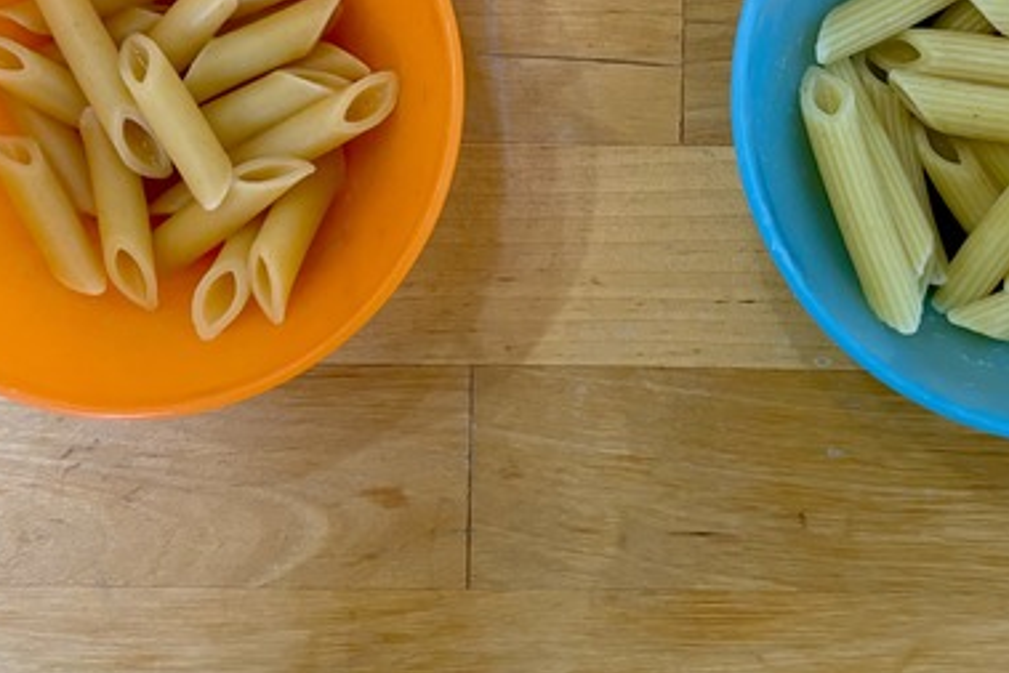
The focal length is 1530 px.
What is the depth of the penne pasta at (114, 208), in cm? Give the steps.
Endpoints: (94, 112), (128, 300)
Actual size ≈ 4.0 cm
Size in pixels = √((128 − 94)² + (300 − 112)²) = 191 px
Depth = focal length × actual size ÷ size in pixels = 1530 × 4.0 ÷ 191 = 32.0 cm
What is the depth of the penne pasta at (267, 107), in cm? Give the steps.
Endpoints: (219, 140), (336, 74)
Actual size ≈ 2.8 cm
Size in pixels = √((336 − 219)² + (140 − 74)²) = 134 px
Depth = focal length × actual size ÷ size in pixels = 1530 × 2.8 ÷ 134 = 32.0 cm
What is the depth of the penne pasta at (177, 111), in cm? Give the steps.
Endpoints: (124, 39), (223, 202)
Actual size ≈ 3.8 cm
Size in pixels = √((223 − 124)² + (202 − 39)²) = 191 px
Depth = focal length × actual size ÷ size in pixels = 1530 × 3.8 ÷ 191 = 30.4 cm
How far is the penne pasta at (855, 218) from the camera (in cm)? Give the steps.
Endpoints: (816, 67), (910, 335)
Actual size ≈ 5.7 cm
Size in pixels = √((910 − 816)² + (335 − 67)²) = 284 px
Depth = focal length × actual size ÷ size in pixels = 1530 × 5.7 ÷ 284 = 30.7 cm
